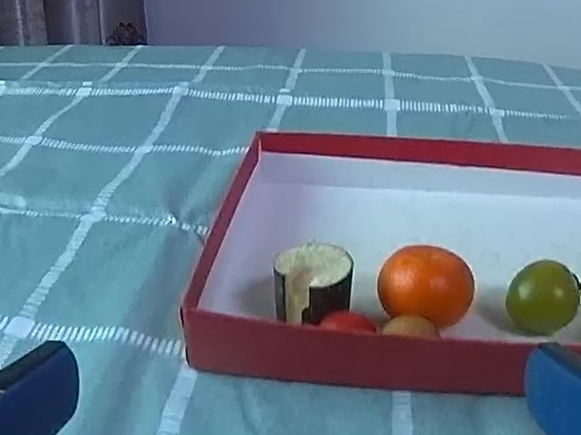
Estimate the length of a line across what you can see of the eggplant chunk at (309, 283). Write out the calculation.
Actual size ≈ 3.3 cm
Edge pixels: (274, 283), (352, 283)
Apparent size = 352 − 274 = 78 px
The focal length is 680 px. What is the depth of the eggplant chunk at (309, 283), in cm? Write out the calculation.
Depth = focal length × actual size / apparent size = 680 × 3.3 / 78 = 28.8 cm
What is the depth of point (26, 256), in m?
0.355
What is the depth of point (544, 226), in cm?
39.3
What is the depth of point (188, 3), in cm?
137.4
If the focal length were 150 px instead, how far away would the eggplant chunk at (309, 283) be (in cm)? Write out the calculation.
Depth = focal length × actual size / apparent size = 150 × 3.3 / 78 = 6.3 cm
